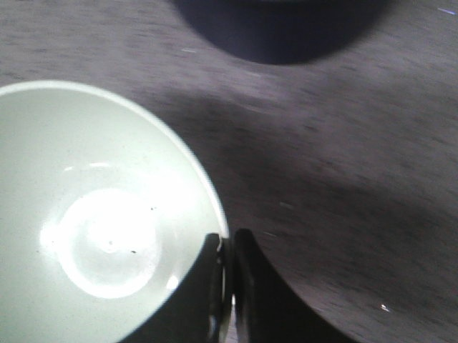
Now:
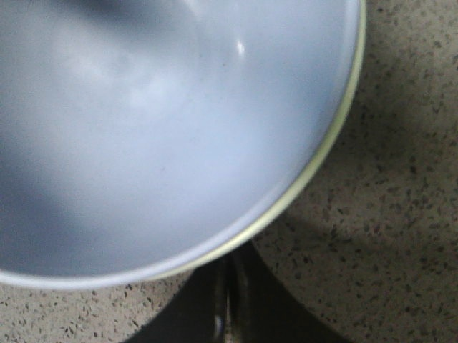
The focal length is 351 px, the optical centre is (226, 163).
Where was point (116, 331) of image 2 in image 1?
out of view
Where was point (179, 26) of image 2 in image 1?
out of view
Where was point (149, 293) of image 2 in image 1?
out of view
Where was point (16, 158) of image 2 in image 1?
out of view
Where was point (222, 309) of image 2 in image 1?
on the gripper
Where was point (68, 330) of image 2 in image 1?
out of view
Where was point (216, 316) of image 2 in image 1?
on the gripper
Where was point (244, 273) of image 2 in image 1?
on the gripper
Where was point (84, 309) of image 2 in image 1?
out of view
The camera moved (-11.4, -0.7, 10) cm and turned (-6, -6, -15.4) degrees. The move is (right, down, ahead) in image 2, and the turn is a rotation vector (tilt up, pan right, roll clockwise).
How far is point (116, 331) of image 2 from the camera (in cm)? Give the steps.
Same point in image 1: out of view, so can't triangulate
Depth: about 15.1 cm
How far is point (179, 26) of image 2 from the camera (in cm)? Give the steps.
Same point in image 1: out of view, so can't triangulate
Depth: about 14.1 cm
